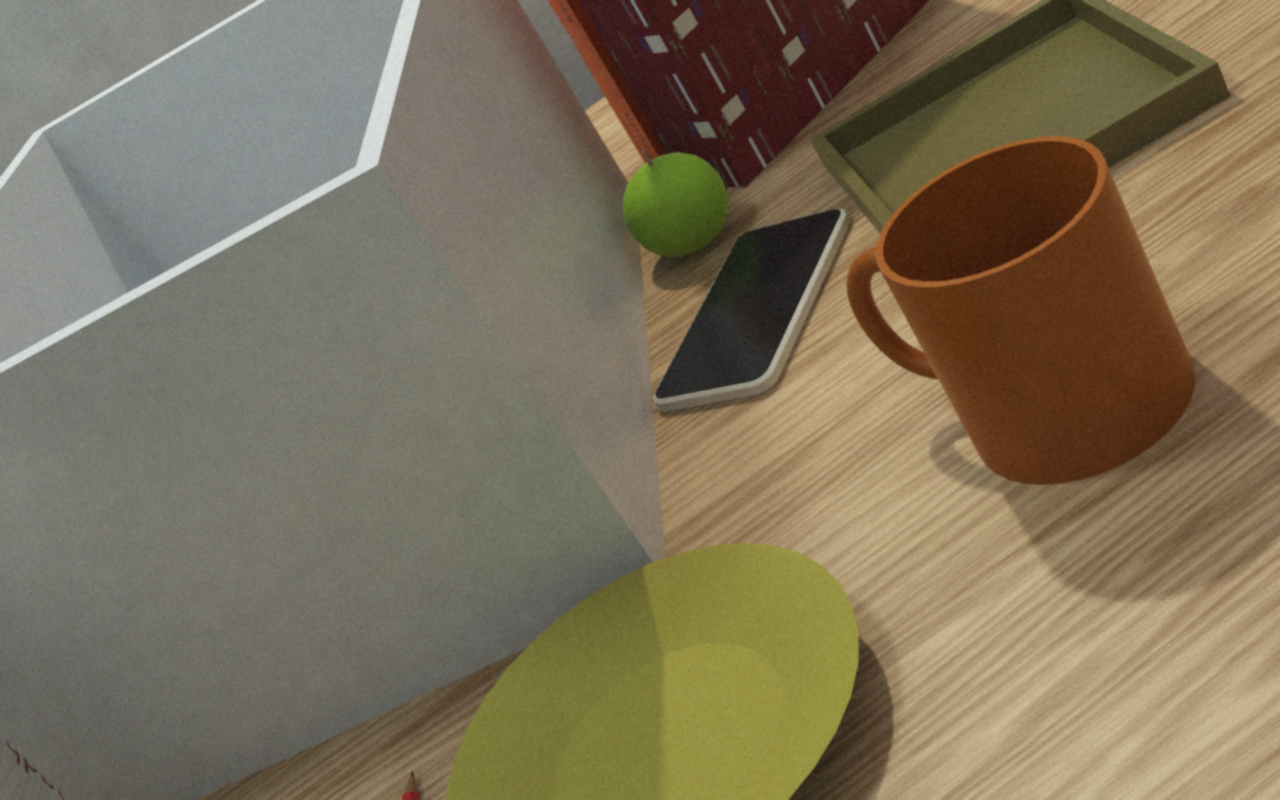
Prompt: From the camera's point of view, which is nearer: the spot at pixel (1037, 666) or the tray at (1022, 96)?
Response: The spot at pixel (1037, 666)

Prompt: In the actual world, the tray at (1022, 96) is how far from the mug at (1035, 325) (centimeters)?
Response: 32.8 cm

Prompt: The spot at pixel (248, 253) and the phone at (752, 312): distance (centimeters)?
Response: 29.5 cm

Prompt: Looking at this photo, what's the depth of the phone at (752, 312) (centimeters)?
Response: 81.7 cm

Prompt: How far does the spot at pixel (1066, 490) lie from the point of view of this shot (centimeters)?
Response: 60.7 cm

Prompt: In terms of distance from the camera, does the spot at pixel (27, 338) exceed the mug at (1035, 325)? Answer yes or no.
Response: Yes

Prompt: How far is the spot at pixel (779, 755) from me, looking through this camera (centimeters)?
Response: 56.3 cm

